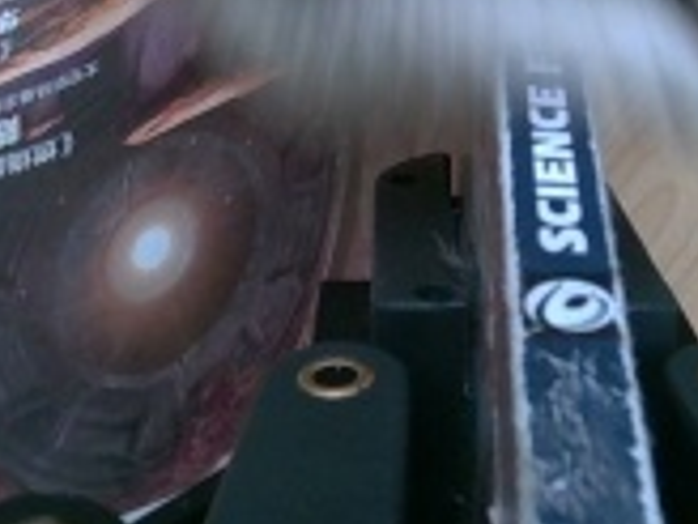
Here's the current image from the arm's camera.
- the spot at pixel column 300, row 475 z distance from camera: 0.065 m
- the spot at pixel column 78, row 325 depth estimate: 0.219 m
- the spot at pixel column 321, row 27 depth value: 0.091 m
- measured distance the spot at pixel column 78, row 325 to the spot at pixel column 534, row 202: 0.165 m
- the spot at pixel column 444, row 317 depth (from camera): 0.081 m
- Euclidean distance the spot at pixel column 300, row 475 to the spot at pixel column 559, row 253: 0.026 m
- the spot at pixel column 534, row 202 range from camera: 0.075 m
